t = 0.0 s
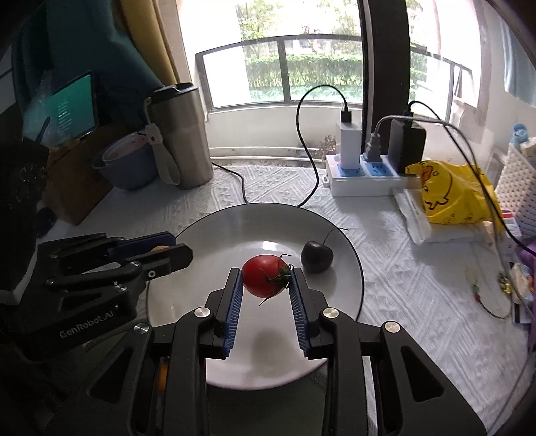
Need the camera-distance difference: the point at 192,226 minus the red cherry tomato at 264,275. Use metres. 0.09 metres.
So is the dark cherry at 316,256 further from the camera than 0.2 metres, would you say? Nope.
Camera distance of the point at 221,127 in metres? 1.81 metres.
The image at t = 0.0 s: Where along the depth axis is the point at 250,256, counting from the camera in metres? 0.20 metres.
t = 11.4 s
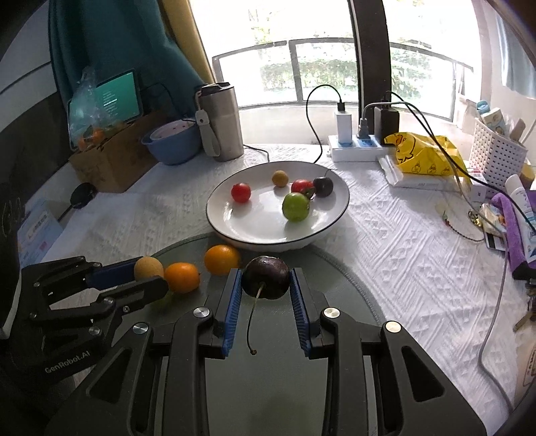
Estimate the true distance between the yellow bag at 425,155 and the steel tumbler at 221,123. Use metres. 0.36 metres.
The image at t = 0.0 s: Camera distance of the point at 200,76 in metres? 1.52 metres.
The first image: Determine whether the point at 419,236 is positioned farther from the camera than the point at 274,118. Nope.
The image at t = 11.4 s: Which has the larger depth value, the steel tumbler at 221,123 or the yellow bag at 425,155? The steel tumbler.
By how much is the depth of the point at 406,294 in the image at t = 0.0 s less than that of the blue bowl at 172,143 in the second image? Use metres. 0.25 metres.
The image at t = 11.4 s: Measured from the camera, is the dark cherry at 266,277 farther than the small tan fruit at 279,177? Nope.
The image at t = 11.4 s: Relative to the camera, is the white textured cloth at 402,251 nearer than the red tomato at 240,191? Yep.
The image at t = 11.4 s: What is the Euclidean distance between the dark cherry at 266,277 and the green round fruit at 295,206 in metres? 0.13 metres.
